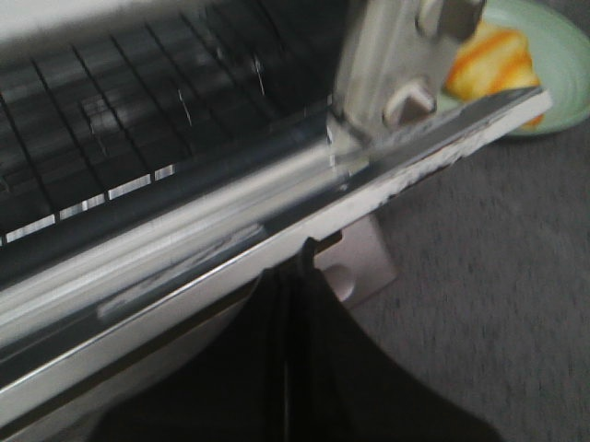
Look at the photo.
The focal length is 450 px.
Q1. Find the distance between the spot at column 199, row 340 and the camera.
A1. ~20.1cm.

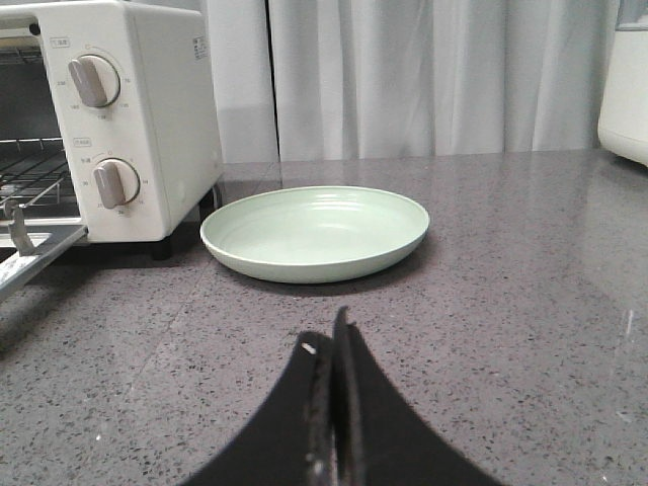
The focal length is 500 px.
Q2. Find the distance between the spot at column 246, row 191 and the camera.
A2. ~62.9cm.

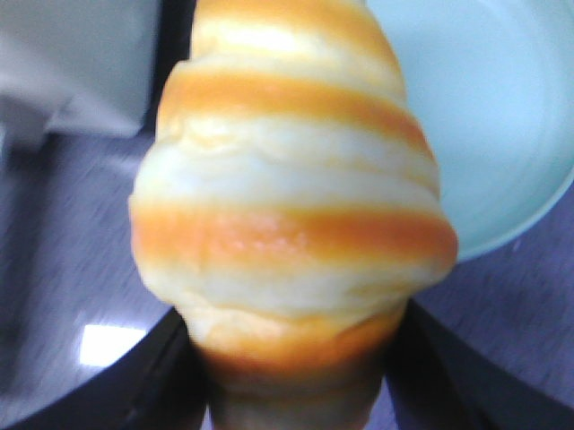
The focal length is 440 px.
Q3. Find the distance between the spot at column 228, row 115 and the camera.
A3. ~7.4cm.

